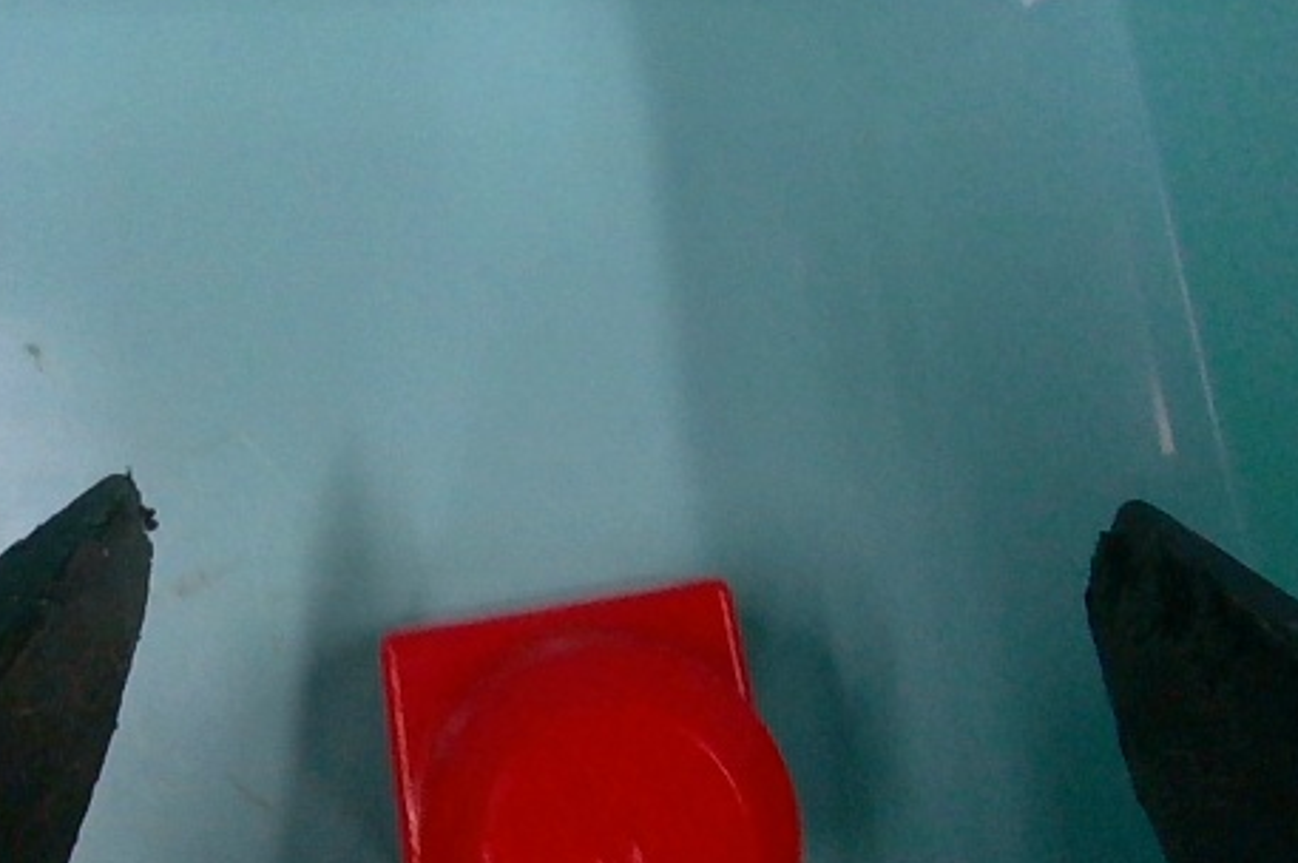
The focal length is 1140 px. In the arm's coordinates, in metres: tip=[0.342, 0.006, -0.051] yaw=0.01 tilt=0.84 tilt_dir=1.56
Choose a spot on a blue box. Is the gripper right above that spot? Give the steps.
Blue box: pixel (447, 185)
Going straight down, the gripper lands at: (587, 551)
Gap right in the image ≈ -0.019 m
Gap up in the image ≈ 0.045 m
Image right, in the arm's axes = (cos(yaw), sin(yaw)) = (cos(0.01), sin(0.01)) = (1.000, 0.010)
Image up, in the arm's axes = (-sin(yaw), cos(yaw)) = (-0.010, 1.000)
Move = gap right × image right + gap up × image up = -0.019 × (1.000, 0.010) + 0.045 × (-0.010, 1.000) = (-0.019, 0.045) m
New position = tip + move = (0.342, 0.006) + (-0.019, 0.045) = (0.323, 0.051) m
Length of the move = √((-0.019)² + 0.045²) = 0.049 m
Lined up (within 0.02 m)? 0.049 ≥ 0.02, so no
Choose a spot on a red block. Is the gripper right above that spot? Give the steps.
Red block: pixel (586, 765)
Going straight down, the gripper lands at: (587, 551)
Gap right in the image ≈ -0.002 m
Gap up in the image ≈ -0.021 m
Image right, in the arm's axes = (cos(yaw), sin(yaw)) = (cos(0.01), sin(0.01)) = (1.000, 0.010)
Image up, in the arm's axes = (-sin(yaw), cos(yaw)) = (-0.010, 1.000)
Move = gap right × image right + gap up × image up = -0.002 × (1.000, 0.010) + (-0.021) × (-0.010, 1.000) = (-0.002, -0.021) m
New position = tip + move = (0.342, 0.006) + (-0.002, -0.021) = (0.340, -0.015) m
Length of the move = √((-0.002)² + (-0.021)²) = 0.021 m
Lined up (within 0.02 m)? 0.021 ≥ 0.02, so no
